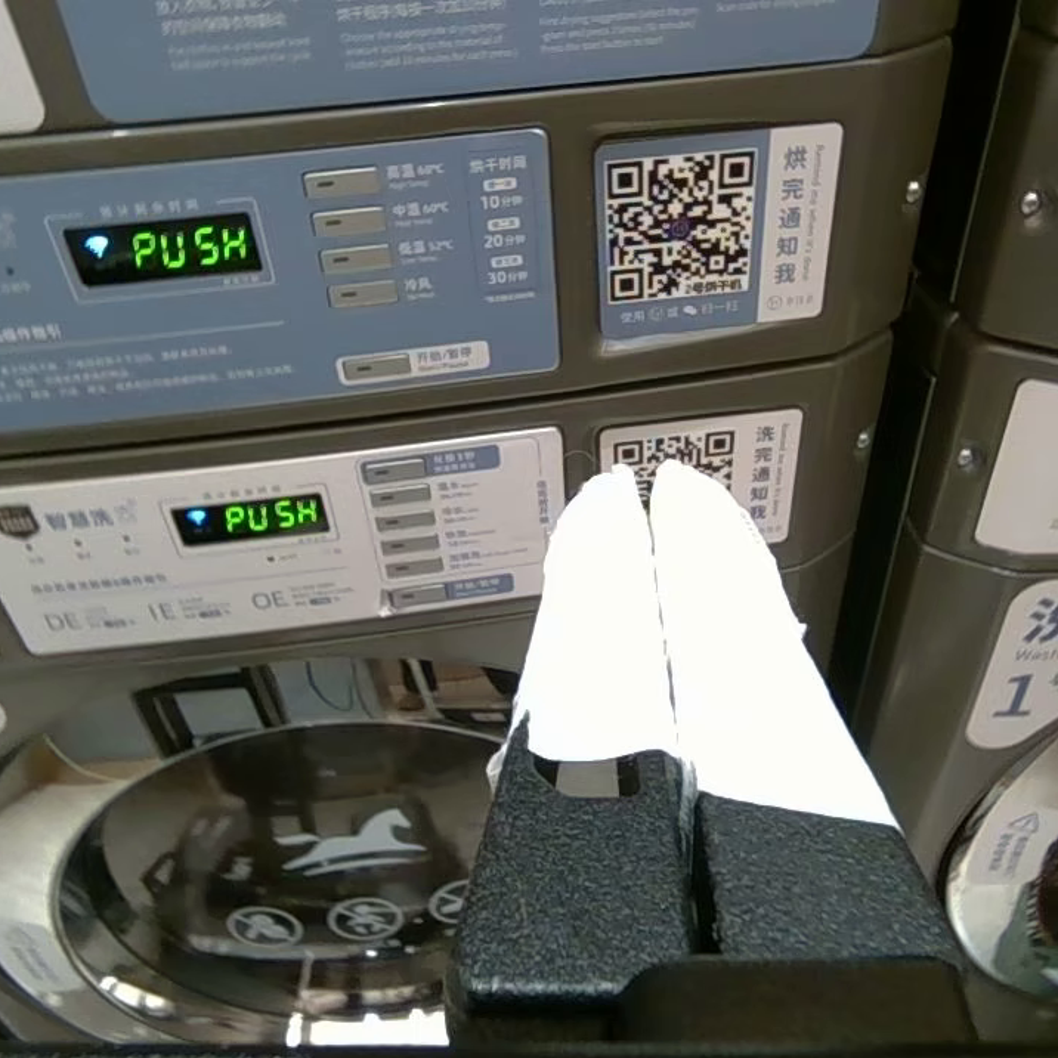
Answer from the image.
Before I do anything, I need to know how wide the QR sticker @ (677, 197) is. 63 mm
